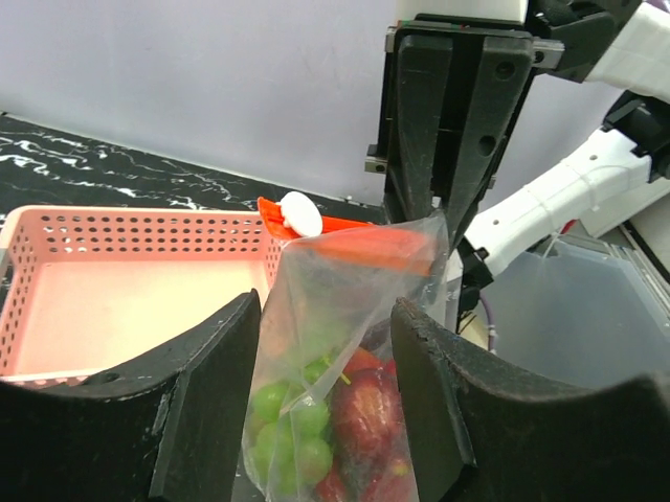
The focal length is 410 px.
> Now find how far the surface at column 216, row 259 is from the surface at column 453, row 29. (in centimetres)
roughly 43.9 cm
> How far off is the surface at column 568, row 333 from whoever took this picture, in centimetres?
roughly 64.2 cm
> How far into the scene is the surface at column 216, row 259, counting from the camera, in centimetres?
roughly 55.2 cm
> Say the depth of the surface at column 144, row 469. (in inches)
roughly 2.5 in
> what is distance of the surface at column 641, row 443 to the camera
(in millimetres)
roughly 34 mm
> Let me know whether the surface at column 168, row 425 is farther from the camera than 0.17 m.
no
